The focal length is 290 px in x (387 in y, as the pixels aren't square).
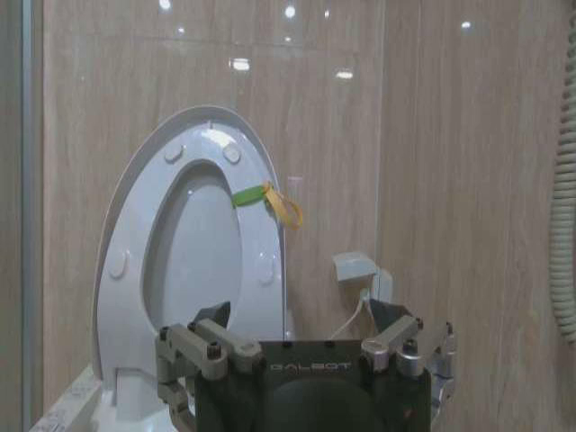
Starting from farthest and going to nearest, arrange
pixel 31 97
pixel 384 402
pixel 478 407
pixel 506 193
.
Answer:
pixel 31 97, pixel 478 407, pixel 506 193, pixel 384 402

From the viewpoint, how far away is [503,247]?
16.22 inches

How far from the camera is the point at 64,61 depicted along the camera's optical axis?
91.5 cm

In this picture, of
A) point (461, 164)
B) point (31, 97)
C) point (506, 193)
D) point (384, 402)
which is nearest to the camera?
point (384, 402)

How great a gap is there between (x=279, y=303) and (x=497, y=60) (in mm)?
475

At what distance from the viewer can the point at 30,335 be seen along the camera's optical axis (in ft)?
3.068

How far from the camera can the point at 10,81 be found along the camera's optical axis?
0.859m

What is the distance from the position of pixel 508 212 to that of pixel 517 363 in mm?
152

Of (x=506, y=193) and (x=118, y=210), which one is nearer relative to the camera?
(x=506, y=193)

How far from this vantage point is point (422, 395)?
0.422 feet

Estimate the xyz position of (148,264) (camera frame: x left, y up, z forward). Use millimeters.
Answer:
(303, -67, 613)

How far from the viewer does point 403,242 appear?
0.760 meters

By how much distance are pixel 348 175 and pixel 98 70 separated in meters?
0.848

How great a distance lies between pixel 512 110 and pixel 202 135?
0.579 meters

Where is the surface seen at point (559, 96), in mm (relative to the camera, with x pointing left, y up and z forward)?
(-311, 109, 334)

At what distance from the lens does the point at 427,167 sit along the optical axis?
2.102 ft

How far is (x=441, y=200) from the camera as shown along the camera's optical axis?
58.2 centimetres

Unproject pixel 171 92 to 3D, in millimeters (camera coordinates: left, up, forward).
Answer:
(388, 315, 935)

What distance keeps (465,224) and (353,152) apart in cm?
50.5

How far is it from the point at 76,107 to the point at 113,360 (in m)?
0.678

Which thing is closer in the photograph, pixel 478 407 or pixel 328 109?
pixel 478 407

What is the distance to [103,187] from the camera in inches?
37.31
